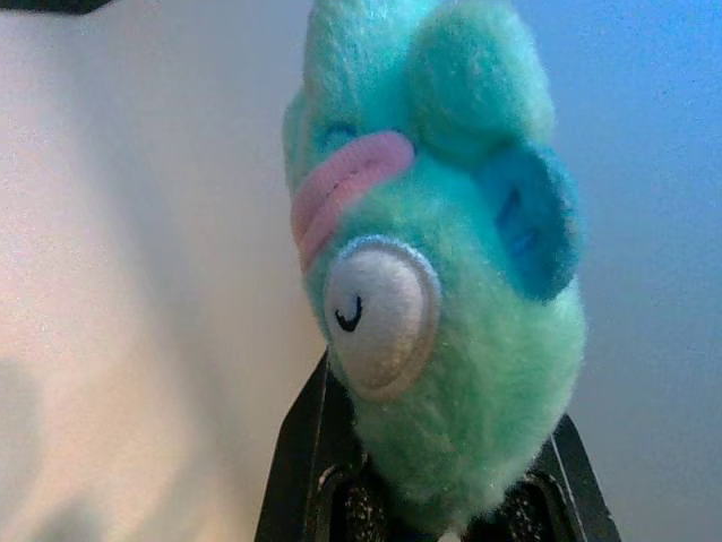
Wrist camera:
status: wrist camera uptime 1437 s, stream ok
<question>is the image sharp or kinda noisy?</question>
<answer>It's a bit soft and grainy, with visible noise in the background.</answer>
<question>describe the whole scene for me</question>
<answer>A fuzzy teal plush with a pink band and a white oval patch is at the black gripper jaws, filling the middle of the frame. Behind it is a plain surface that goes from pinkish white on the left to blue on the right, with soft shadows on the left.</answer>
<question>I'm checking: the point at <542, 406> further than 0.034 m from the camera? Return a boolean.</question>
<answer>True</answer>
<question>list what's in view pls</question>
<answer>A fuzzy plush toy, black gripper parts, and a plain pale background with some shadows.</answer>
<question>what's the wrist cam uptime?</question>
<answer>The wrist camera uptime is 1437 s.</answer>
